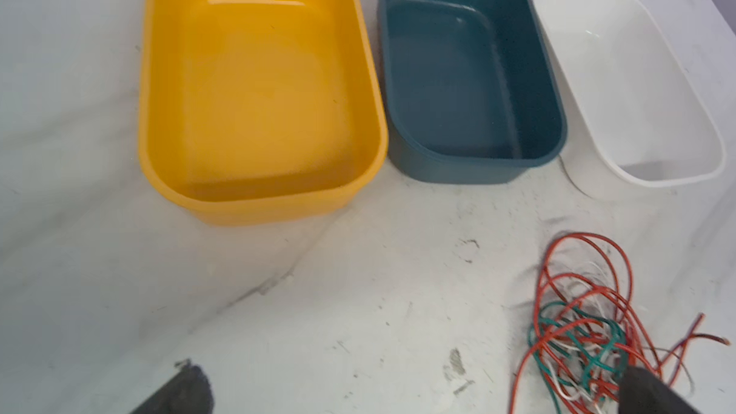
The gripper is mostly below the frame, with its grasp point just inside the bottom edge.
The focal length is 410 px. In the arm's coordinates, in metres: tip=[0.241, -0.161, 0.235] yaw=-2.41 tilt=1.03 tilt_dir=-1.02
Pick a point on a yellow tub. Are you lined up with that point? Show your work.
Yellow tub: pixel (262, 120)
Where the gripper would land if lowered vertically: (323, 411)
Gap right in the image ≈ -0.074 m
Gap up in the image ≈ 0.205 m
Image right, in the arm's axes = (cos(yaw), sin(yaw)) = (cos(-2.41), sin(-2.41)) = (-0.744, -0.668)
Image up, in the arm's axes = (-sin(yaw), cos(yaw)) = (0.668, -0.744)
Move = gap right × image right + gap up × image up = -0.074 × (-0.744, -0.668) + 0.205 × (0.668, -0.744) = (0.192, -0.103) m
Goal = tip + move = (0.241, -0.161) + (0.192, -0.103) = (0.433, -0.264) m
Length of the move = √(0.192² + (-0.103)²) = 0.218 m
Lined up (within 0.02 m)? 0.218 ≥ 0.02, so no
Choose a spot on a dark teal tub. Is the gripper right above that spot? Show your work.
Dark teal tub: pixel (472, 100)
Where the gripper would land if lowered vertically: (323, 411)
Gap right in the image ≈ 0.126 m
Gap up in the image ≈ 0.265 m
Image right, in the arm's axes = (cos(yaw), sin(yaw)) = (cos(-2.41), sin(-2.41)) = (-0.744, -0.668)
Image up, in the arm's axes = (-sin(yaw), cos(yaw)) = (0.668, -0.744)
Move = gap right × image right + gap up × image up = 0.126 × (-0.744, -0.668) + 0.265 × (0.668, -0.744) = (0.083, -0.281) m
Goal = tip + move = (0.241, -0.161) + (0.083, -0.281) = (0.324, -0.442) m
Length of the move = √(0.083² + (-0.281)²) = 0.293 m
Lined up (within 0.02 m)? 0.293 ≥ 0.02, so no
